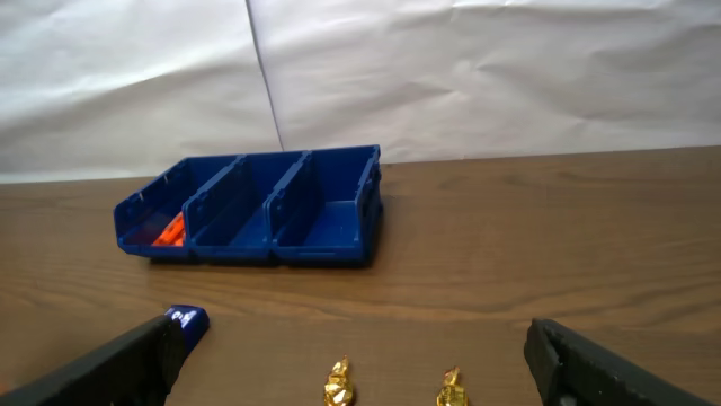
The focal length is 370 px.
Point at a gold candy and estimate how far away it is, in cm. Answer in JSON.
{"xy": [339, 387], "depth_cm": 26.7}
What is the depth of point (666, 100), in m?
0.505
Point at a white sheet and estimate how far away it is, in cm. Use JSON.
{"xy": [133, 91], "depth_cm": 65.1}
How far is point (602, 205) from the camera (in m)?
0.432
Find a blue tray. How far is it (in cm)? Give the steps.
Location: (286, 206)
Edges: (115, 218), (381, 203)
Span in pixels = sqrt((381 - 115)^2 + (218 - 203)^2) = 266 px
True span: about 31.6 cm
Distance from the camera = focal length * true span / span in pixels = 370 * 31.6 / 266 = 44.0 cm
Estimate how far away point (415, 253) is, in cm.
40.7
